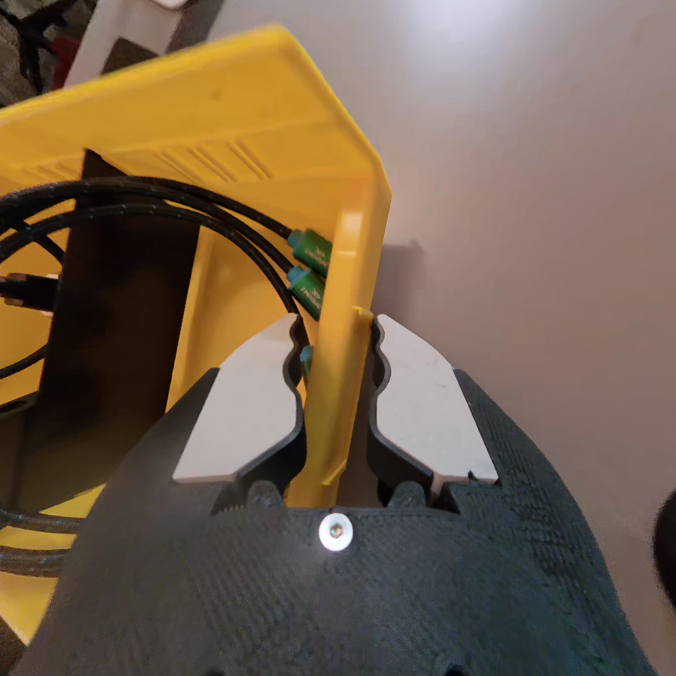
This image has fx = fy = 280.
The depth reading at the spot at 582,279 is 0.133 meters.
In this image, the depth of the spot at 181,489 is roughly 0.060 meters.
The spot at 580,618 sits 0.043 meters from the camera.
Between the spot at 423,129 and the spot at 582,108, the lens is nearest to the spot at 582,108.
